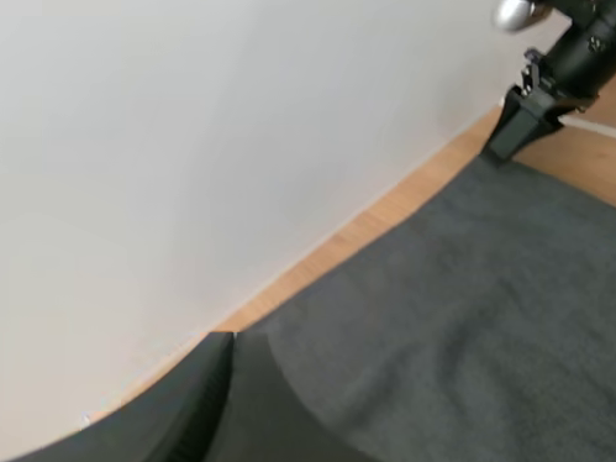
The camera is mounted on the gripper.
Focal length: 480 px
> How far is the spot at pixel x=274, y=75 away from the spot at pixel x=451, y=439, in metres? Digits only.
0.34
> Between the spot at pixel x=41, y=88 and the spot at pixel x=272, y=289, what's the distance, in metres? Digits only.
0.30
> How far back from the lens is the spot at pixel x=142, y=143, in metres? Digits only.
0.40
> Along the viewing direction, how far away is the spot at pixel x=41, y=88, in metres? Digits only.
0.34
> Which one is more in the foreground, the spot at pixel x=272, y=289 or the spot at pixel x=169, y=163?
spot at pixel x=169, y=163
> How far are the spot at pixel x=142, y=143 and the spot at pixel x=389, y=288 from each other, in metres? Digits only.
0.28
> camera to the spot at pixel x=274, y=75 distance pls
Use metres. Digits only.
0.43
